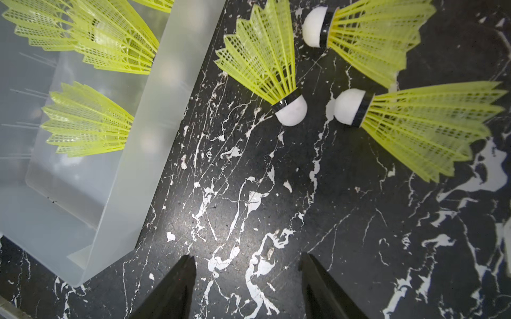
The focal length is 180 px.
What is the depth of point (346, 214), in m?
0.160
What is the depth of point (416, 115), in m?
0.111
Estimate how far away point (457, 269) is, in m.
0.148
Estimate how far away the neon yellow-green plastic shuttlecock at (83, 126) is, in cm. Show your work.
Actual size ≈ 5.8 cm
Endpoints: (73, 156), (96, 91)
Apparent size = √((96 − 73)² + (156 − 91)²) = 69 px
Distance = focal length × actual size / apparent size = 180 × 5.8 / 69 = 15.1 cm
